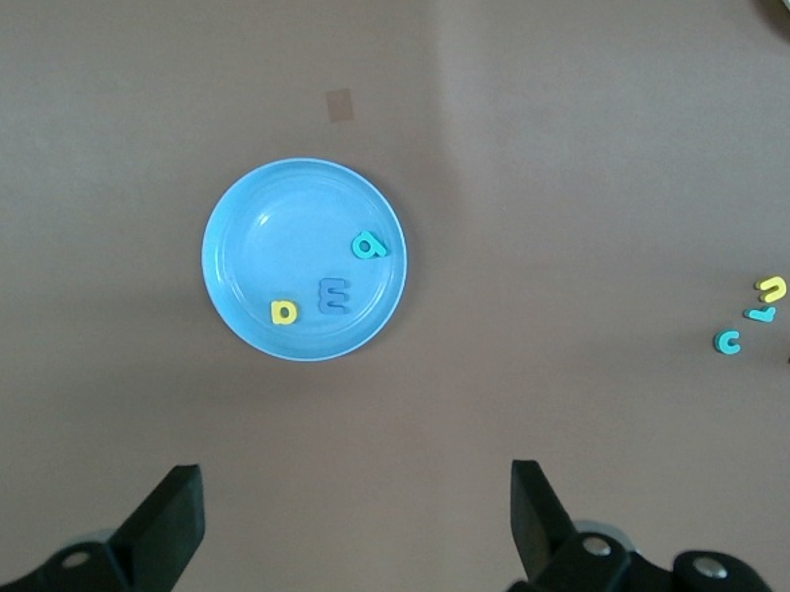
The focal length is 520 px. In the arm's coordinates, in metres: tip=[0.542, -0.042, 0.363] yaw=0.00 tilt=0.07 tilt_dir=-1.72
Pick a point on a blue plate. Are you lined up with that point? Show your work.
Blue plate: at (302, 239)
Where the gripper would land: (385, 281)
Gap right in the picture ≈ -0.081 m
Gap up in the picture ≈ 0.043 m
Picture right, in the arm's axes = (cos(yaw), sin(yaw)) = (cos(0.00), sin(0.00)) = (1.000, 0.000)
Picture up, in the arm's axes = (-sin(yaw), cos(yaw)) = (0.000, 1.000)
Move = gap right · picture right + gap up · picture up = -0.081 · (1.000, 0.000) + 0.043 · (0.000, 1.000) = (-0.081, 0.043) m
Goal = tip + move = (0.542, -0.042) + (-0.081, 0.043) = (0.461, 0.001) m
Distance to move = √((-0.081)² + 0.043²) = 0.092 m
Lined up (within 0.02 m)? 0.092 ≥ 0.02, so no
